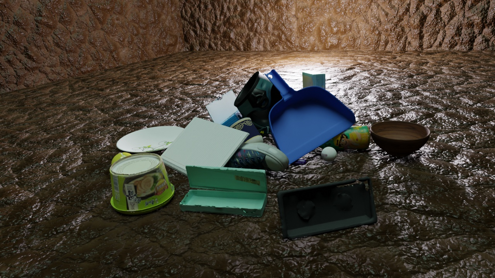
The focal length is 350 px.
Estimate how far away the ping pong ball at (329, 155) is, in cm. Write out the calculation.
Endpoints: (320, 154), (336, 154)
Physical span ≈ 4.3 cm
Span in the image = 336 − 320 = 16 px
Depth = focal length × physical span ÷ span in the image = 350 × 4.3 ÷ 16 = 94.1 cm
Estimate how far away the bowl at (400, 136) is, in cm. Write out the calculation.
Endpoints: (370, 134), (430, 134)
Physical span ≈ 16.0 cm
Span in the image = 430 − 370 = 60 px
Depth = focal length × physical span ÷ span in the image = 350 × 16.0 ÷ 60 = 93.3 cm
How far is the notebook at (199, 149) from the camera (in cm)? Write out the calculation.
Endpoints: (161, 156), (247, 135)
Physical span ≈ 24.7 cm
Span in the image = √((247 − 161)² + (156 − 135)²) = 89 px
Depth = focal length × physical span ÷ span in the image = 350 × 24.7 ÷ 89 = 97.1 cm
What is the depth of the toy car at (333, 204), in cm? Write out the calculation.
Endpoints: (280, 217), (374, 201)
Physical span ≈ 18.8 cm
Span in the image = √((374 − 280)² + (217 − 201)²) = 95 px
Depth = focal length × physical span ÷ span in the image = 350 × 18.8 ÷ 95 = 69.3 cm
